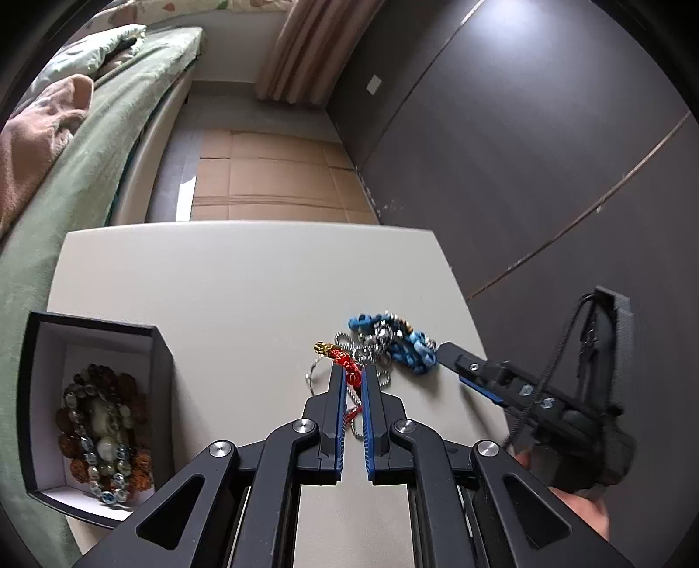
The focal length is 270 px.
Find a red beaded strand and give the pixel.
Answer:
(350, 366)

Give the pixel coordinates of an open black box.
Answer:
(94, 332)

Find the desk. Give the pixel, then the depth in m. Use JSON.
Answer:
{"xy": [219, 284], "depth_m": 0.199}

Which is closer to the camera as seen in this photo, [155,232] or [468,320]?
[155,232]

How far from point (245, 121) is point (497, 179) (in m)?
1.13

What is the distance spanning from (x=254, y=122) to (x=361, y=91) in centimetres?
53.9

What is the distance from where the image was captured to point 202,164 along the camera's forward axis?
0.79 meters

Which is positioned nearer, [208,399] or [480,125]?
[208,399]

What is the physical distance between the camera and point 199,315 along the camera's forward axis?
0.596ft

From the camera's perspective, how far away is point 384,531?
15.8 centimetres

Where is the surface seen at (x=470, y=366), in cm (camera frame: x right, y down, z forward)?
(8.2, 4.3, 16.9)

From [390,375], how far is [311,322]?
0.08 metres

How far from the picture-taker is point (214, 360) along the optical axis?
0.569 ft

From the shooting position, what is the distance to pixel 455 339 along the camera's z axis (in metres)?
0.28

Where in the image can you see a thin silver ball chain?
(356, 426)

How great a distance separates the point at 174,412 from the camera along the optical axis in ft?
0.47

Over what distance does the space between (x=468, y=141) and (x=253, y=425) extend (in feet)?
2.64

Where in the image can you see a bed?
(101, 144)

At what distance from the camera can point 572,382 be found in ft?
1.39

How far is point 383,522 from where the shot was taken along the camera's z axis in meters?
0.16

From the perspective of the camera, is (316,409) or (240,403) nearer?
(316,409)

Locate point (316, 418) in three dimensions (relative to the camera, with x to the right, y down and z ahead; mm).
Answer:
(-12, 39, 85)
